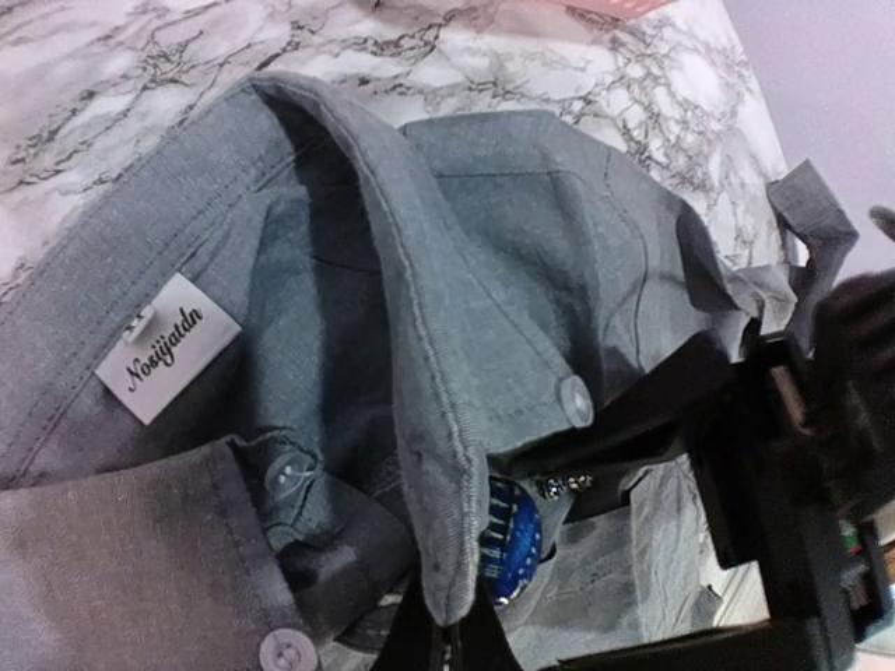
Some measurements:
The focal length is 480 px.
(1) Must the white label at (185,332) go left or right to be in the horizontal centre of the picture?
Solution: right
(2) left or right: which way does the blue brooch go to reach the white label?
Solution: left
(3) To put the blue brooch at the white label, which way in the frame must it move? Answer with up or down.
Solution: up
(4) Moving forward 75 millimeters, would the gripper's fingertips stop short of the blue brooch? (yes/no)
Solution: No.
